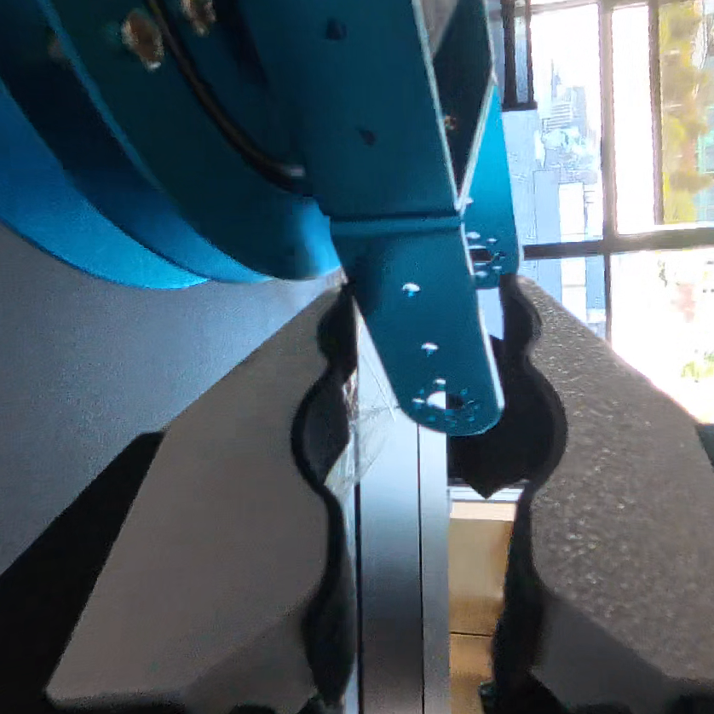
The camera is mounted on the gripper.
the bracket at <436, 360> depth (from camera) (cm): 13
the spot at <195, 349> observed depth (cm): 22
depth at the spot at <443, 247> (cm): 11
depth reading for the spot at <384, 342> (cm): 13
